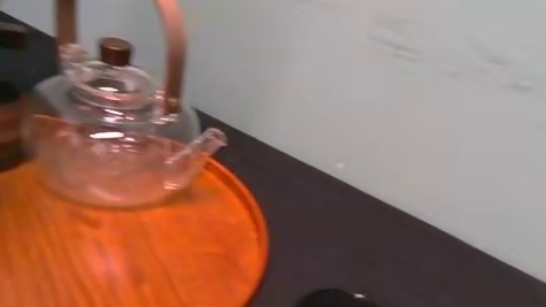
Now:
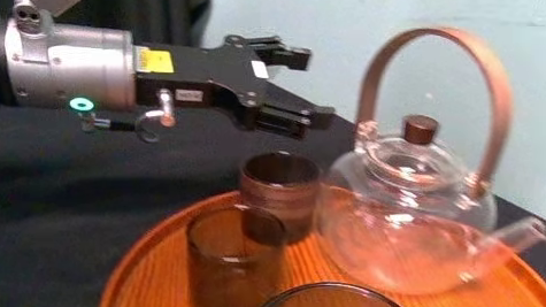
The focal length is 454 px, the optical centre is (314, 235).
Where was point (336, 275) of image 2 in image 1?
[52, 198]
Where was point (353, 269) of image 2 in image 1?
[70, 191]
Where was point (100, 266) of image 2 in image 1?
out of view
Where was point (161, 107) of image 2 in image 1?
out of view
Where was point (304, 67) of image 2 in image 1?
out of view
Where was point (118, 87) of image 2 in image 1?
out of view
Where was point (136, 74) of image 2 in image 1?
out of view
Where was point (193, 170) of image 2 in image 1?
out of view
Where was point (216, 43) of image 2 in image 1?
out of view
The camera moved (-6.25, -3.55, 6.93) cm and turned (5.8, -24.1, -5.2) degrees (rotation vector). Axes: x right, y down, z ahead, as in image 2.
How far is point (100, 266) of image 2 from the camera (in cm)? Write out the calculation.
Same point in image 1: out of view, so can't triangulate
Estimated depth ≈ 35.5 cm
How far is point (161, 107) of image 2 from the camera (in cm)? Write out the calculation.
Same point in image 1: out of view, so can't triangulate
Estimated depth ≈ 32.7 cm
